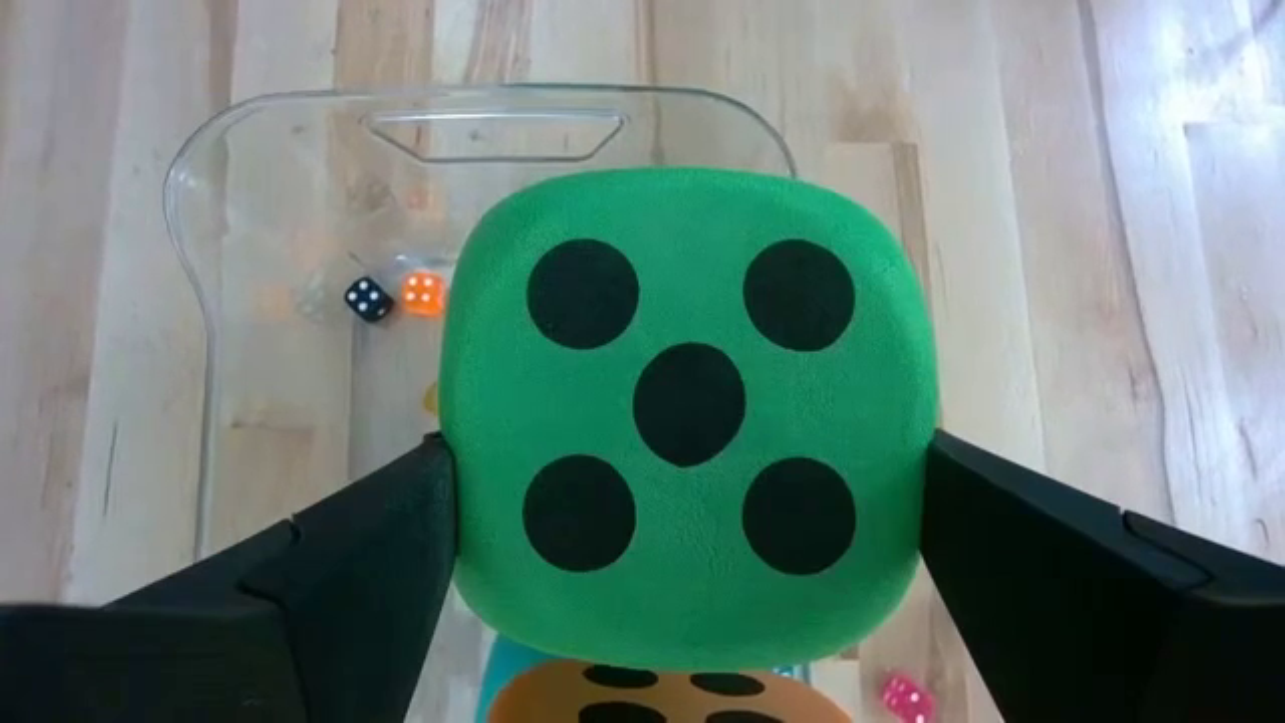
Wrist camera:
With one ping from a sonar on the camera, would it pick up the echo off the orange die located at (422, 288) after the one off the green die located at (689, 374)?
Yes
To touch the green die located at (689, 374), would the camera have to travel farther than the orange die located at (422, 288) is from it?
No
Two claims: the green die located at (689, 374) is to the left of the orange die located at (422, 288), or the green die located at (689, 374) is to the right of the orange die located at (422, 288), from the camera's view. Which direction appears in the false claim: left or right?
Left
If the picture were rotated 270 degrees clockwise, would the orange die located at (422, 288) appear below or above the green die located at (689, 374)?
Below
